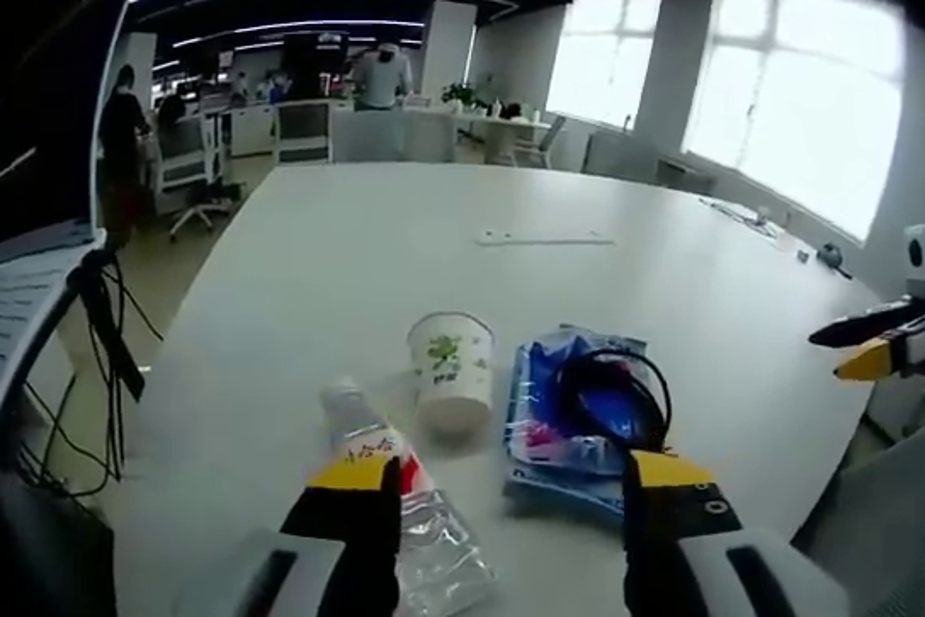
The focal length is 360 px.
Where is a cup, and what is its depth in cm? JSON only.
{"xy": [451, 345], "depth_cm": 26.5}
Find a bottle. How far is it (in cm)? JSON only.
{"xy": [442, 571], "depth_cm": 16.9}
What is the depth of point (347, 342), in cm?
32.7
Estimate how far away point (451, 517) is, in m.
0.167
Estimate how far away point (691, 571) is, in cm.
4.9
